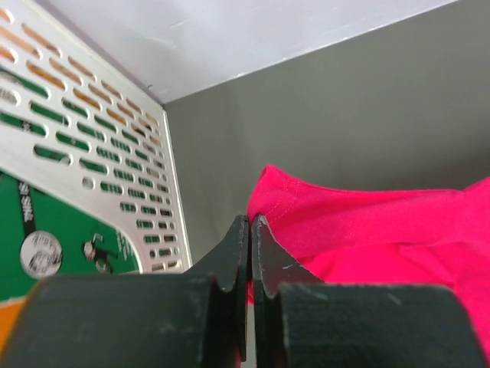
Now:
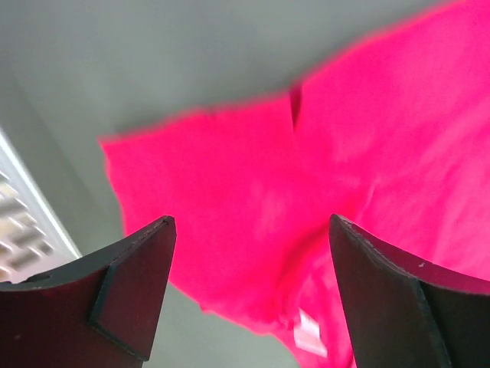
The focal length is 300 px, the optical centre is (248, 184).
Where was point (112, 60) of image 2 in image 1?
hidden
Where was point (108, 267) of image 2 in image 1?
on the gripper
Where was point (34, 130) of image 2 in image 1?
[207, 225]
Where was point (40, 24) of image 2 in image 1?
[238, 153]
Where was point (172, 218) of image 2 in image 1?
on the gripper
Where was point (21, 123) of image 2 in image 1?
[199, 217]
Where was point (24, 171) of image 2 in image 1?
[189, 253]
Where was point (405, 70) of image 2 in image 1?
out of view
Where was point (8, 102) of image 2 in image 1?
[196, 200]
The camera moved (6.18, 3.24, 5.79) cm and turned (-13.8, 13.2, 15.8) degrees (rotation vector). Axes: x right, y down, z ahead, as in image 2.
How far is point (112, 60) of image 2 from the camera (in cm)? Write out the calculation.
In image 1: hidden, so can't triangulate
Estimated depth ≈ 22.9 cm
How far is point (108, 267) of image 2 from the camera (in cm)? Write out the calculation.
In image 1: it moves with the camera, so can't triangulate
Estimated depth ≈ 8.3 cm
